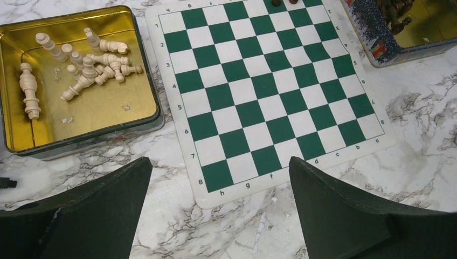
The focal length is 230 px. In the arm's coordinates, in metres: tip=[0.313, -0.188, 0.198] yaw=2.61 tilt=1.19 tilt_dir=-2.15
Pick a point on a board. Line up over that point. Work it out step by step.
Board: at (271, 100)
Spot straight below the gripper: (208, 187)
Offset right in the image ~ 0.095 m
Offset up in the image ~ 0.134 m
Image right, in the arm's axes = (cos(yaw), sin(yaw)) = (cos(2.61), sin(2.61)) = (-0.862, 0.507)
Image up, in the arm's axes = (-sin(yaw), cos(yaw)) = (-0.507, -0.862)
Move = offset right * image right + offset up * image up = 0.095 * (-0.862, 0.507) + 0.134 * (-0.507, -0.862) = (-0.150, -0.067) m
Target = tip + move = (0.313, -0.188) + (-0.150, -0.067) = (0.163, -0.255) m
Length of the move = sqrt((-0.150)**2 + (-0.067)**2) = 0.164 m
Already lined up (within 0.02 m)? 0.164 >= 0.02, so no
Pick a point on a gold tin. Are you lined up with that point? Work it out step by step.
Gold tin: at (113, 111)
Spot straight below the gripper: (208, 187)
Offset right in the image ~ -0.137 m
Offset up in the image ~ 0.103 m
Image right, in the arm's axes = (cos(yaw), sin(yaw)) = (cos(2.61), sin(2.61)) = (-0.862, 0.507)
Image up, in the arm's axes = (-sin(yaw), cos(yaw)) = (-0.507, -0.862)
Move = offset right * image right + offset up * image up = -0.137 * (-0.862, 0.507) + 0.103 * (-0.507, -0.862) = (0.066, -0.158) m
Target = tip + move = (0.313, -0.188) + (0.066, -0.158) = (0.379, -0.346) m
Length of the move = sqrt(0.066**2 + (-0.158)**2) = 0.171 m
Lined up (within 0.02 m)? 0.171 >= 0.02, so no
